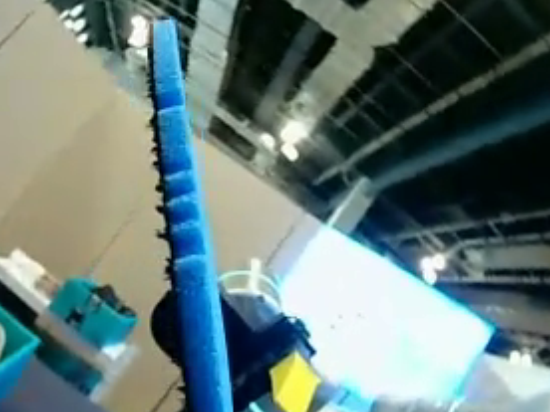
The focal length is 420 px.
what is distance of the point at (363, 48) to the camera
I need it in metres. Round it. Answer: 4.5
How far is the point at (218, 86) from me, looking through this camera (metres)? Round it. Answer: 6.8
Given the point at (148, 2) and the point at (222, 156), return the one farther from the camera. Answer: point at (148, 2)
